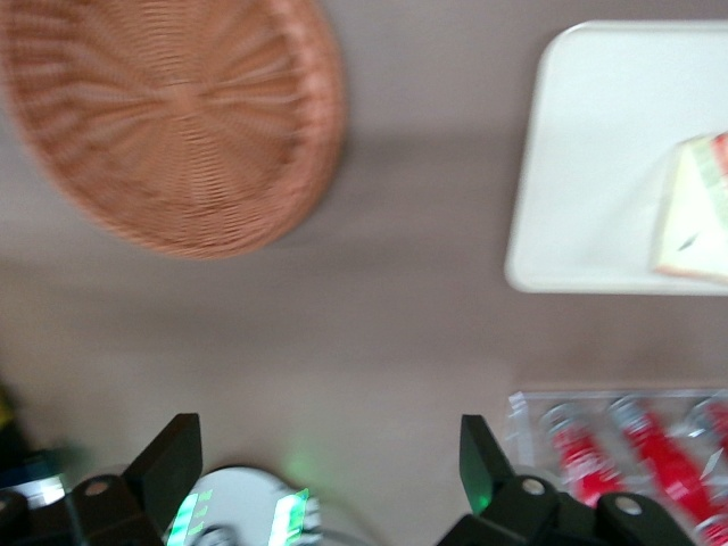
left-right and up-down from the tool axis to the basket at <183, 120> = left: 163 mm and up: 160 mm
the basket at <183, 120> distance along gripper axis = 291 mm
